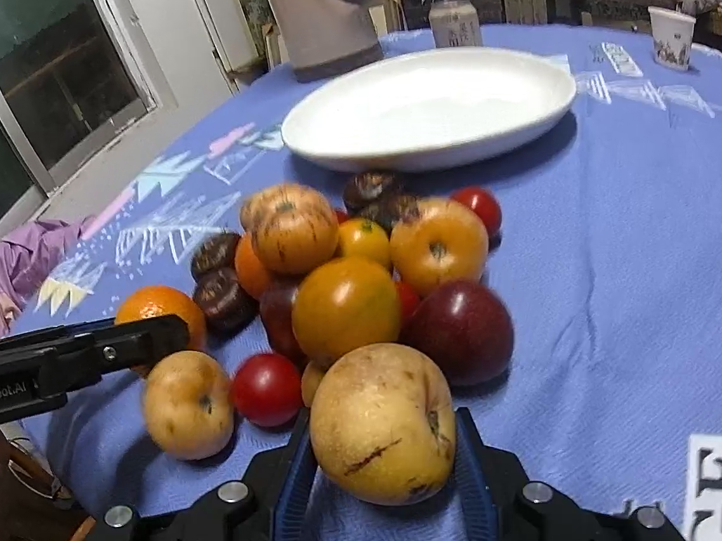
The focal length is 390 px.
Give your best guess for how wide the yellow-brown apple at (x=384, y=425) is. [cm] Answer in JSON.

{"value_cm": 4.1}

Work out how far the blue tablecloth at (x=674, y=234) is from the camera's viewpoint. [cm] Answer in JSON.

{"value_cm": 16.9}

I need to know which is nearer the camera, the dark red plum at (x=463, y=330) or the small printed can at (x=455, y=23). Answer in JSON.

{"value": "dark red plum"}

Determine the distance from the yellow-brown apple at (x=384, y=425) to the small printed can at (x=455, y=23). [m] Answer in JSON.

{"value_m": 0.506}

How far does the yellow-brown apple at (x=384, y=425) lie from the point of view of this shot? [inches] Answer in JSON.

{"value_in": 3.7}

